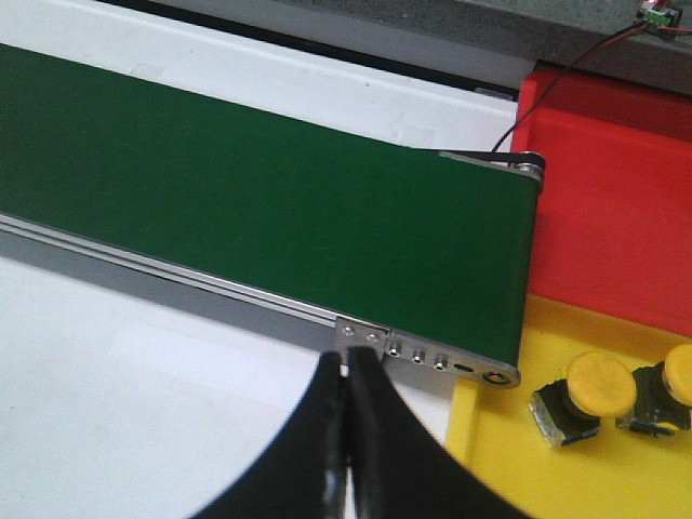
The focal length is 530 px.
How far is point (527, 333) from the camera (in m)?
0.399
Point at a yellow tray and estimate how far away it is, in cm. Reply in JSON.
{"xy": [621, 473], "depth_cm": 34.8}
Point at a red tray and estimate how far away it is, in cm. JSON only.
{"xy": [613, 226], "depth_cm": 45.6}
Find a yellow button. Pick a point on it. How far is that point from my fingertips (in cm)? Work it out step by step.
Where the fingertips would meet: pixel (356, 393), depth ~ 11.7 cm
Yellow button: pixel (601, 386), depth ~ 30.3 cm
Forward = object depth - fingertip depth = 30.3 - 11.7 = 18.6 cm
Right of the fingertips ~ 14.3 cm
Down from the fingertips ~ 4.7 cm
Straight-line distance = sqrt(forward**2 + right**2 + down**2) = sqrt(18.6**2 + 14.3**2 + 4.7**2) = 23.9 cm
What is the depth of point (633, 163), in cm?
49.7
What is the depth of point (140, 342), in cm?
38.3
